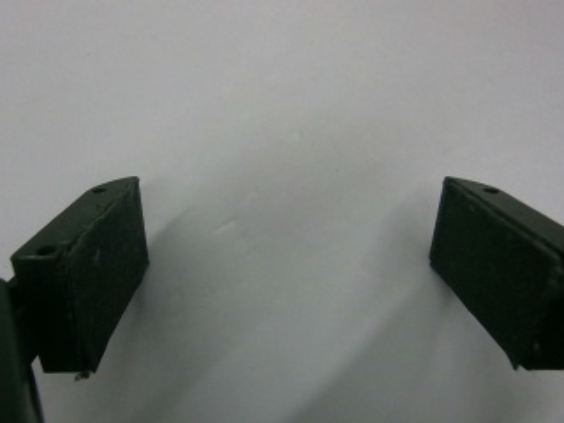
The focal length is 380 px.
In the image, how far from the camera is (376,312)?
0.324 feet

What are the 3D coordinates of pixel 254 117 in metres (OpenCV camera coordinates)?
(-0.009, -0.030, 0.121)

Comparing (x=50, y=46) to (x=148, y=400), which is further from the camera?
(x=50, y=46)

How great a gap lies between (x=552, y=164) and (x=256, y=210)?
0.09m

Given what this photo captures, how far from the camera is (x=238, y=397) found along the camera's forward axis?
0.294 ft

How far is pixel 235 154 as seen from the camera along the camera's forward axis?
0.377 ft

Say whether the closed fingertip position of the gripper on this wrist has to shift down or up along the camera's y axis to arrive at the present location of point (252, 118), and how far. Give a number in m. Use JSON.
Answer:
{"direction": "up", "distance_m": 0.031}

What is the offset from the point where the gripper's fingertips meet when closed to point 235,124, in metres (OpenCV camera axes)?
(-0.019, -0.029, 0.007)

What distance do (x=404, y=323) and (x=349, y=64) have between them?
0.09 meters

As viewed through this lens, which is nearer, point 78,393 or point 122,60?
point 78,393

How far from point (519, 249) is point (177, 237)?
0.08 metres

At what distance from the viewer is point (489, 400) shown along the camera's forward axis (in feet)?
0.30

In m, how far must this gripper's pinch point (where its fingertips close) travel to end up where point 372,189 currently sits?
0.02

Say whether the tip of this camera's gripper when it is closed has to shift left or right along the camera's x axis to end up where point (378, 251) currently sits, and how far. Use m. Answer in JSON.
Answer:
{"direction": "right", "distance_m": 0.021}

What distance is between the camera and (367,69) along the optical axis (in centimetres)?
13.1

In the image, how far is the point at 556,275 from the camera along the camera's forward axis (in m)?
0.06

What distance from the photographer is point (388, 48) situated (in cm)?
13.5

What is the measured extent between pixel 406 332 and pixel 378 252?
0.070 feet

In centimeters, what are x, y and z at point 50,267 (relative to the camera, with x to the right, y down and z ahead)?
(-3.7, 0.9, 5.9)

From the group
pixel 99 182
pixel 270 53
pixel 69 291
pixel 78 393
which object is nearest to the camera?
pixel 69 291

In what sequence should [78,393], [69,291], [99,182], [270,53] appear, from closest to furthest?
[69,291], [78,393], [99,182], [270,53]

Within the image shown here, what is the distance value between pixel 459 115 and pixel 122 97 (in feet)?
0.36

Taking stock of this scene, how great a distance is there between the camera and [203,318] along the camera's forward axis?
96 mm

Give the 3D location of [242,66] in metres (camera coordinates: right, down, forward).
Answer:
(-0.014, -0.049, 0.129)

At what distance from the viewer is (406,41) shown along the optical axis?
13.7 cm

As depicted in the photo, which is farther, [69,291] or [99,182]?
[99,182]
